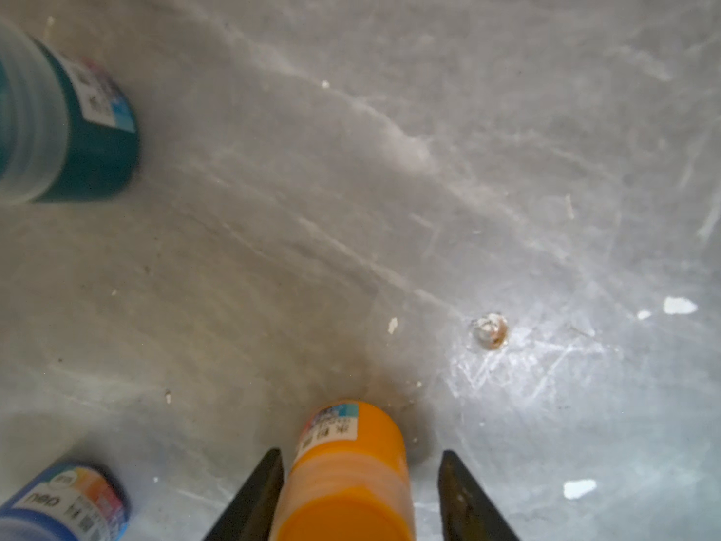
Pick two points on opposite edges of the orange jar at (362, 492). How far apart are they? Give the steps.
Actual span ≈ 3.1 cm
Opposite edges: (281, 492), (409, 492)
Span in pixels = 409 - 281 = 128 px
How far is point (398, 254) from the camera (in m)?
0.091
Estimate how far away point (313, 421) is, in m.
0.098
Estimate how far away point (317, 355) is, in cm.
9.9
